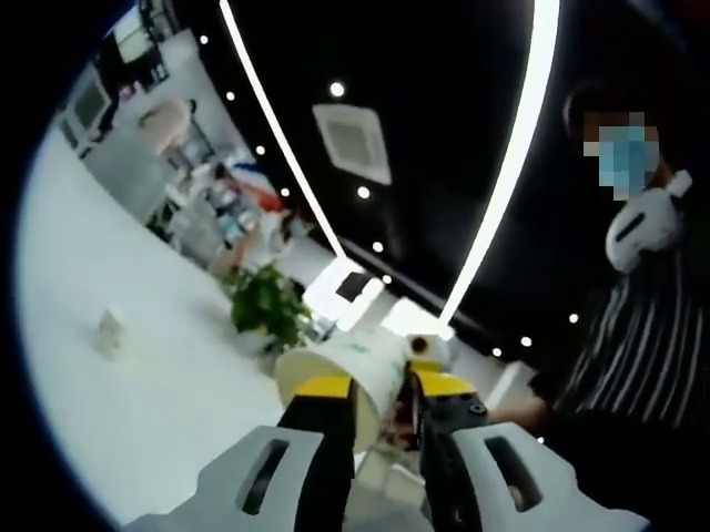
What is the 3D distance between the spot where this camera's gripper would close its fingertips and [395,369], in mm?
18

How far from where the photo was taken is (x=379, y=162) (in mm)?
2188

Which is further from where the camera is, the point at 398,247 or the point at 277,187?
the point at 277,187

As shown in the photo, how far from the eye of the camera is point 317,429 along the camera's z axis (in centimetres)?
6.7

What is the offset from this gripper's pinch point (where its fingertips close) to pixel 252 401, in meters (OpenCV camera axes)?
(-0.319, 0.277, 0.345)

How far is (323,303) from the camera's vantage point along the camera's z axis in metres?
5.28

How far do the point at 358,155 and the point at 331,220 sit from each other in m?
2.89

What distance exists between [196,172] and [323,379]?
449.2 centimetres

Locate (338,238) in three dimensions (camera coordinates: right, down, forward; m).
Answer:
(-0.941, -0.785, 5.432)

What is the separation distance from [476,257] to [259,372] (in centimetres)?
247.1

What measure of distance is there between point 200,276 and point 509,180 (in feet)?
6.84

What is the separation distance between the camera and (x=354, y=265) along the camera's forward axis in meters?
5.87

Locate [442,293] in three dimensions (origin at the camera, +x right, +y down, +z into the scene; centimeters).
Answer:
(123.6, 40.7, 453.9)

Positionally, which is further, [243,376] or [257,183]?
[257,183]

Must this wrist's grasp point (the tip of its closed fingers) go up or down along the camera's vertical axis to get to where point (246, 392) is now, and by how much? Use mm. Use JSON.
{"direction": "down", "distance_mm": 263}

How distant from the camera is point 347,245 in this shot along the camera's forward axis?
5381mm

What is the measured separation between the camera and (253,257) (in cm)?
141.3

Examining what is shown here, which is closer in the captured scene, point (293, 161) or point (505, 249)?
point (505, 249)

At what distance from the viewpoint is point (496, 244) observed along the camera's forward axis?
108.03 inches

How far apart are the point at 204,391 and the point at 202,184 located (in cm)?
413.4

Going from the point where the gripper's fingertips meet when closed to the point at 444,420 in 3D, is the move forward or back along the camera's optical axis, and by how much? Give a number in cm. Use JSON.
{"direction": "back", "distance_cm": 5.3}

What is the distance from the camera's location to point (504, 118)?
54.38 inches

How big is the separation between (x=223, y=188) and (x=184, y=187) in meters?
1.43

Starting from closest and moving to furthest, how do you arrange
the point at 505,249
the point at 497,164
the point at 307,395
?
the point at 307,395 → the point at 497,164 → the point at 505,249

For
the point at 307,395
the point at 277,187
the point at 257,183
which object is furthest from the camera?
the point at 277,187

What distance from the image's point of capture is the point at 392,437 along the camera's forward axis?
223 mm

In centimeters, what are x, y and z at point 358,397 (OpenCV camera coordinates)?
(-1.0, 6.0, 10.2)
